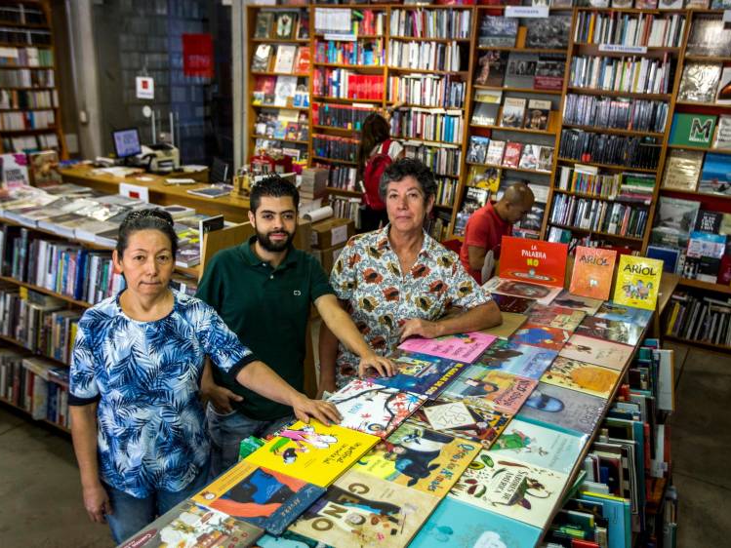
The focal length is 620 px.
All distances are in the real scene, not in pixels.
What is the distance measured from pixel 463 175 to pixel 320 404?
510 centimetres

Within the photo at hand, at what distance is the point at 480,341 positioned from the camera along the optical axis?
232 cm

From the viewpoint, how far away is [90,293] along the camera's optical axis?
3.66m

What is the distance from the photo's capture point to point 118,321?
1.86 m

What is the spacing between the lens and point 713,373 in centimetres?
515

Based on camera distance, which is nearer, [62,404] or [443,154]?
[62,404]

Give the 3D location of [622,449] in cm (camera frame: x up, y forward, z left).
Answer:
(-49, 175, -72)

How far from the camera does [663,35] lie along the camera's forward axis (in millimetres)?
5332

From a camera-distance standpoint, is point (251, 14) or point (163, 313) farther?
point (251, 14)

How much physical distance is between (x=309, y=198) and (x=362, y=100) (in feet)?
8.98

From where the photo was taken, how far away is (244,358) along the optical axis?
78.1 inches

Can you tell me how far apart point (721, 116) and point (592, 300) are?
351 cm

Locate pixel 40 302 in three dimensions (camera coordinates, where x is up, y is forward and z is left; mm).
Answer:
(-183, 3954, 2069)

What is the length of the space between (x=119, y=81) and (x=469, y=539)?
29.6 feet

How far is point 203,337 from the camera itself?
1960 millimetres

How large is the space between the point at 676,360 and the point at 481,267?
8.51ft

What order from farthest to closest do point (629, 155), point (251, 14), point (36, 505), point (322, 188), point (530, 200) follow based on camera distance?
point (251, 14) > point (629, 155) > point (322, 188) > point (530, 200) > point (36, 505)

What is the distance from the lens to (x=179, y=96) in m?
8.68

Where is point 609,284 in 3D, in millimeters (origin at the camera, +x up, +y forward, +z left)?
(-46, 2797, -1097)

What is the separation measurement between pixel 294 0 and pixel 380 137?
2.51 meters

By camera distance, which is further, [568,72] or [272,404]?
[568,72]

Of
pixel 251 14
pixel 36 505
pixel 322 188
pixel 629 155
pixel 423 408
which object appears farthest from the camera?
pixel 251 14

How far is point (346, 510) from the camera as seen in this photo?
1369mm
